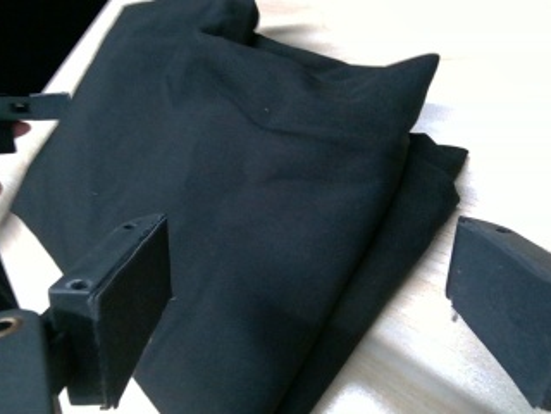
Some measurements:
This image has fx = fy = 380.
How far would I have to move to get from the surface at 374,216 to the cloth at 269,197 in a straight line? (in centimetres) approx. 3.6 centimetres
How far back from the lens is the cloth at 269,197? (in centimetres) approx. 12.8 centimetres
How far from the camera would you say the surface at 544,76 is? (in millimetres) approx. 121 millimetres
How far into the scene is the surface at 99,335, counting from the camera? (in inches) approx. 2.5 inches
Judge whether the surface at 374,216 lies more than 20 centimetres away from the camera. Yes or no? no
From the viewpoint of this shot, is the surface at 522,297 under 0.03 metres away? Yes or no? no
